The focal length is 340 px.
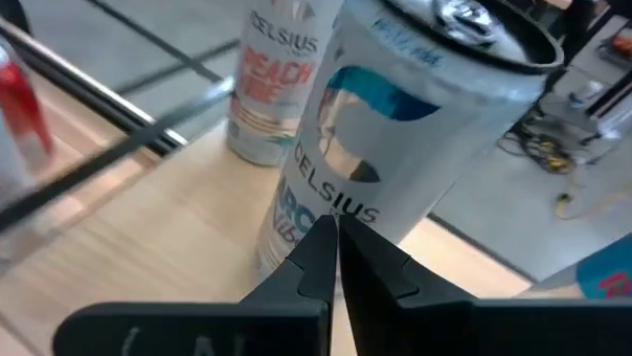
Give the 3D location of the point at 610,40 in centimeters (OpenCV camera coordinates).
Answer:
(309.9, -144.7, 357.5)

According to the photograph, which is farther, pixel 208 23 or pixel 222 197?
pixel 208 23

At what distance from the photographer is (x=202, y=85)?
179.3cm

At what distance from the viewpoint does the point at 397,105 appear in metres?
0.09

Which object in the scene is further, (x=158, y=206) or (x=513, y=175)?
(x=513, y=175)

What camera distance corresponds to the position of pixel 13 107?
281 mm

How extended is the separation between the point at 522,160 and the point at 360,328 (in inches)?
103.60

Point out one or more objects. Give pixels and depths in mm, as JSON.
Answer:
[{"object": "Arctic Vibe can", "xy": [397, 136], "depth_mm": 92}]

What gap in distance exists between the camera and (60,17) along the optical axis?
1.80 metres

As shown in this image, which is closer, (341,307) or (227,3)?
(341,307)

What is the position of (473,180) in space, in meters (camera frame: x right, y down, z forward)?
(0.924, 0.015, 2.007)

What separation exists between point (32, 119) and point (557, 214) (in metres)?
2.44

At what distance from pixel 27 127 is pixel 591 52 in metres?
4.83

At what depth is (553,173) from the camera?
2320 millimetres

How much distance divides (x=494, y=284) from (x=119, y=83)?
1.84 m

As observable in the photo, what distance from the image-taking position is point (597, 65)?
11.253 ft

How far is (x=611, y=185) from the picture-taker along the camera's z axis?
2.43 meters

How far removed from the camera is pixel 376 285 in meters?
0.07
